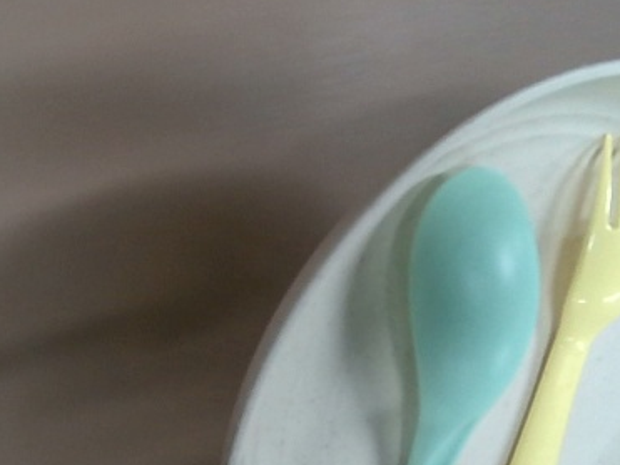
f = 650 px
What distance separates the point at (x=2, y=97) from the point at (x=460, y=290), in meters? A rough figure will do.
approx 0.15 m
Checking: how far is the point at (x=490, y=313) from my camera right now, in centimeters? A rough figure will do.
15 cm or so.
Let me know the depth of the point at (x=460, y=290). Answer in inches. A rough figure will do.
Estimated at 6 in.
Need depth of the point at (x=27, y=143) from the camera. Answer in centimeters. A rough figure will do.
Close to 20 cm.
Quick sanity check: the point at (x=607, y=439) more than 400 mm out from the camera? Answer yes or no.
No
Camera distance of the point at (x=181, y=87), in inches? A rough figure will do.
9 in from the camera.
